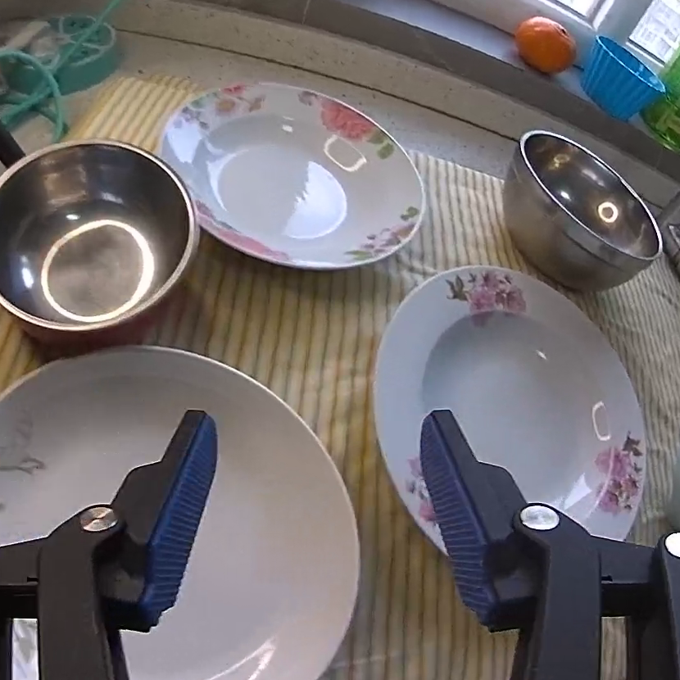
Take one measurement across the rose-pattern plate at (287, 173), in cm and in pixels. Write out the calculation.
Physical span ≈ 17.6 cm
Edges: (164, 132), (421, 222)
Span in the image = √((421 - 164)² + (222 - 132)²) = 272 px
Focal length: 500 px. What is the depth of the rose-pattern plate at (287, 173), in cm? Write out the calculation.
Depth = focal length × physical span / span in the image = 500 × 17.6 / 272 = 32.4 cm
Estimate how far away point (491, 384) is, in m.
0.293
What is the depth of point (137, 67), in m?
0.438
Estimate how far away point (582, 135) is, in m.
0.546
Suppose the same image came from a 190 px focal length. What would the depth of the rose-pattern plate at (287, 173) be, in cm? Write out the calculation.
Depth = focal length × physical span / span in the image = 190 × 17.6 / 272 = 12.3 cm
